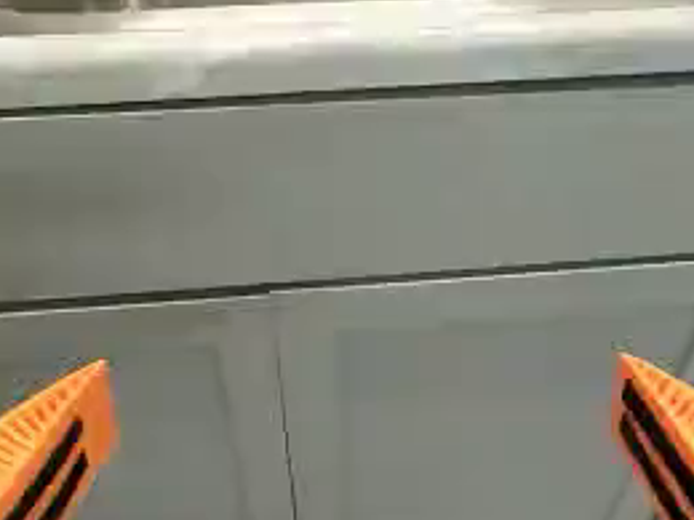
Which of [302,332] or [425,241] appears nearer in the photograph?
[425,241]

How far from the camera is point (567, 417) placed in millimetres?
658

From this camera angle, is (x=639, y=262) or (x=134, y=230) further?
(x=639, y=262)

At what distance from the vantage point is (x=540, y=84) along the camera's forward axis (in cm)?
42.1

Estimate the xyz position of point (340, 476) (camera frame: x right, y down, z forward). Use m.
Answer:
(-0.007, 0.226, 0.682)

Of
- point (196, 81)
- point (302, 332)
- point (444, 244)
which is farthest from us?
point (302, 332)

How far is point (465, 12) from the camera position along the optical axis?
0.412 metres

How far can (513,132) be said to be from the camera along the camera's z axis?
436 mm

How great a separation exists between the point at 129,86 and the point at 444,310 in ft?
0.990

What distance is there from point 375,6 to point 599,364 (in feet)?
1.289

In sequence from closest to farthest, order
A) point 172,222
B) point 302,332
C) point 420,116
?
point 420,116 → point 172,222 → point 302,332

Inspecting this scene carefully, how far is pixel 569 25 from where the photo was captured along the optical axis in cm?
39.8

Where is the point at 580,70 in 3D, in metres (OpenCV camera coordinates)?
(0.154, -0.125, 0.411)

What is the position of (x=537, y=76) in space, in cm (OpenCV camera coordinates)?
(12.5, -12.1, 41.1)

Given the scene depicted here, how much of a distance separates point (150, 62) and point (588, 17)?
0.278 meters

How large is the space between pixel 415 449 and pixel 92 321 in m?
0.345

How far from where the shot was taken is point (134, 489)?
0.656 meters

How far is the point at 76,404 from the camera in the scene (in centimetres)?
16.3

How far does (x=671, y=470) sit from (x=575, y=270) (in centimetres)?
39.6

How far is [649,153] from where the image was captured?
0.458 meters

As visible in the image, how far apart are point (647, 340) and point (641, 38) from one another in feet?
0.984

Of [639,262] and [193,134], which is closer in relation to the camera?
[193,134]

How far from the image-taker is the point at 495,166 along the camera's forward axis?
1.486ft
